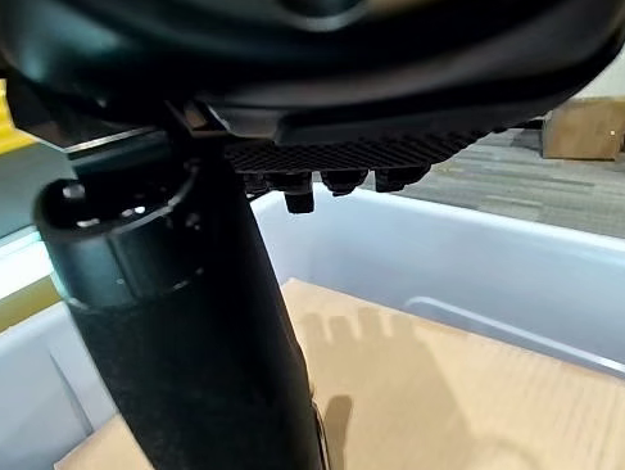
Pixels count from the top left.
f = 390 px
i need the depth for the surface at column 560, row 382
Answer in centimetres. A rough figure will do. Around 23 centimetres.
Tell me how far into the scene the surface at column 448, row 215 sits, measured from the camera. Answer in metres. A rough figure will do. Estimated at 0.31 metres.
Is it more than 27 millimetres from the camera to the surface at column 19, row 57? yes
